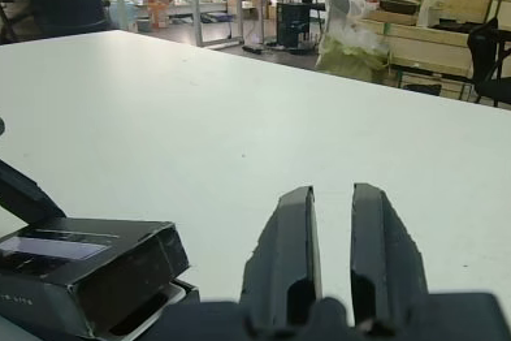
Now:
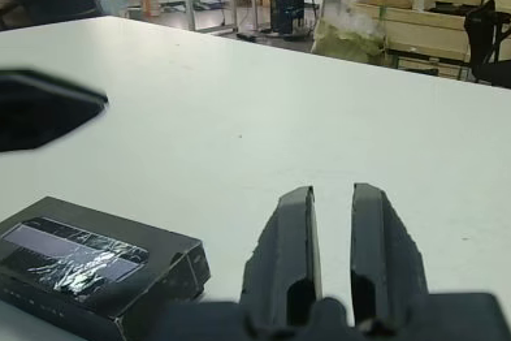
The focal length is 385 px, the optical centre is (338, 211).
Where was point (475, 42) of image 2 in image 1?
[478, 59]
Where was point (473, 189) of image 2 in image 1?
[473, 211]
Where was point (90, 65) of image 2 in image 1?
[96, 79]
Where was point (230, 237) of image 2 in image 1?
[229, 257]
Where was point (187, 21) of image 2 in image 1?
[195, 34]
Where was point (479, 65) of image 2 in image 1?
[481, 82]
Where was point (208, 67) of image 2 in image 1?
[213, 82]
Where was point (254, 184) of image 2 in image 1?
[254, 202]
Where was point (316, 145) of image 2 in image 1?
[317, 163]
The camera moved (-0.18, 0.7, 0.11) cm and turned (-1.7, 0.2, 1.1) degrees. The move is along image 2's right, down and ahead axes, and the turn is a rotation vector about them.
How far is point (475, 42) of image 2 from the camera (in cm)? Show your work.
Same point in image 1: (478, 59)
Lens distortion: small
Corrected for the turn = (478, 59) rotated by (1.7, -0.2, -1.1) degrees = (475, 43)
Shift in y = 43 - 42 = 1 px, too small to triangulate
Estimated depth ≈ 222.4 cm
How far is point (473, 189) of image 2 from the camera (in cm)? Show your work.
Same point in image 1: (473, 211)
Lens distortion: small
Corrected for the turn = (473, 211) rotated by (1.7, -0.2, -1.1) degrees = (471, 197)
Shift in y = 197 - 189 = 8 px, too small to triangulate
Estimated depth ≈ 32.5 cm
